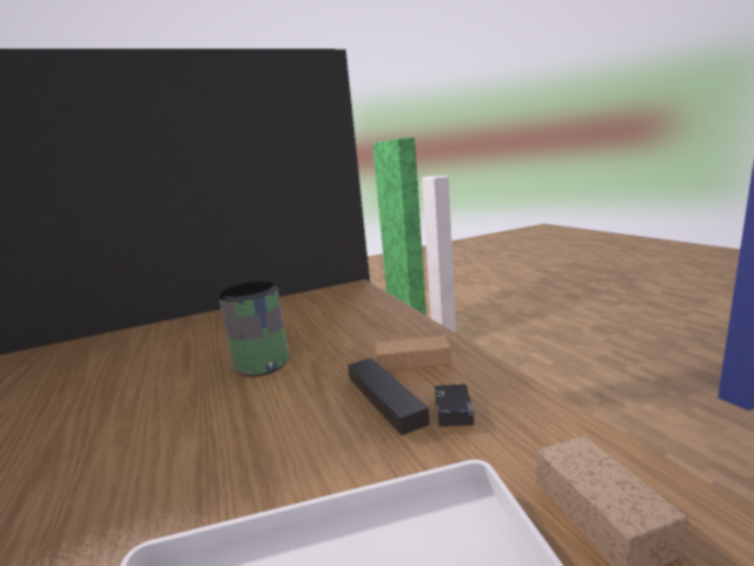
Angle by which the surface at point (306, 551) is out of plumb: 90 deg
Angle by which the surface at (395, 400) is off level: 0 deg
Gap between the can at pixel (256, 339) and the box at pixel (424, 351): 122 mm
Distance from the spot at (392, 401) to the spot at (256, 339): 203 mm
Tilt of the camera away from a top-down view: 74 deg
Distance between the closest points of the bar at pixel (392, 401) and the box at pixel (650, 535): 113 mm
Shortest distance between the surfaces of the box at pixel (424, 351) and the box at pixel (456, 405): 73 mm
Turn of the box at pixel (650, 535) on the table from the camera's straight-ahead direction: 15 deg
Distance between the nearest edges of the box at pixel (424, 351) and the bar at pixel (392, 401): 5 mm
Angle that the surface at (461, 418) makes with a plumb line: 1 deg
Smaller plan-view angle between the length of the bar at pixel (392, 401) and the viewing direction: 25 deg
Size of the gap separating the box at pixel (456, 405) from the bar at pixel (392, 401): 9 mm
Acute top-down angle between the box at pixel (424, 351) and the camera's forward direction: 90 deg
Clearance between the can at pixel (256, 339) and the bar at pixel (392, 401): 101 mm
